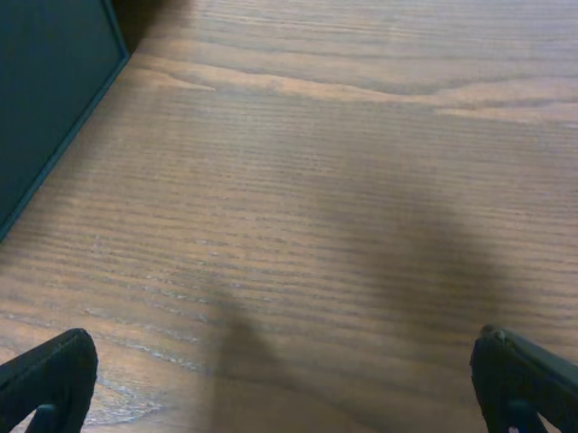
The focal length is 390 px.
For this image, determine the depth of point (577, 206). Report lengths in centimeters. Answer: 20.1 cm
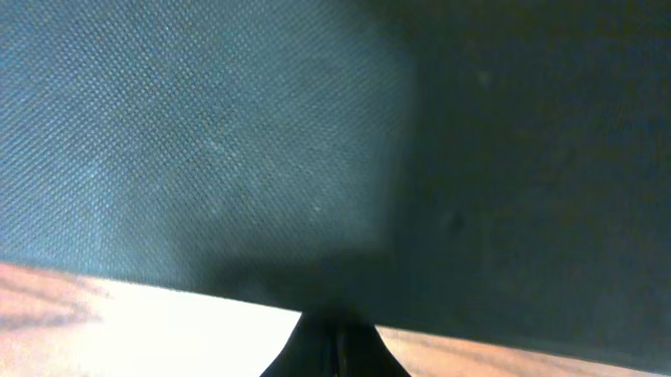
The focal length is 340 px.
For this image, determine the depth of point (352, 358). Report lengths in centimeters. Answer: 6.0 cm
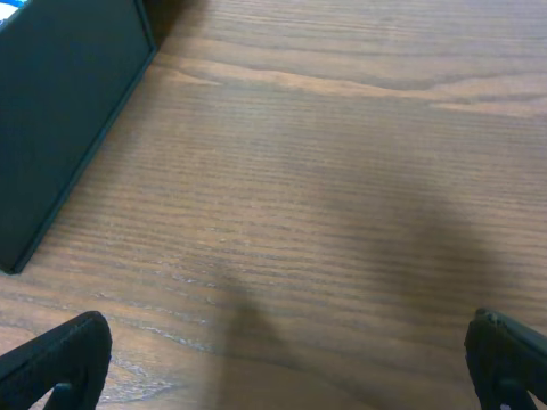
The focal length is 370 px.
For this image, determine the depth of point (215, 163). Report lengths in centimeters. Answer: 20.9 cm
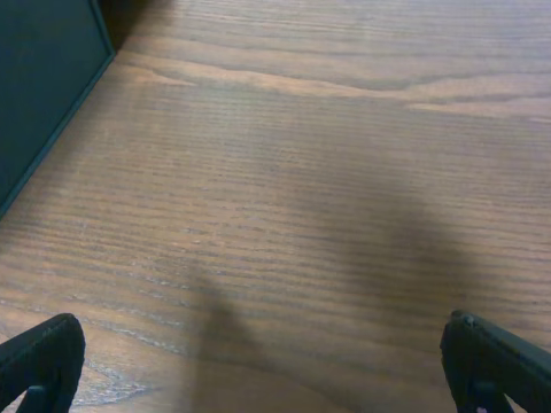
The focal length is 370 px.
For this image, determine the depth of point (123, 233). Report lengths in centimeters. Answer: 18.1 cm
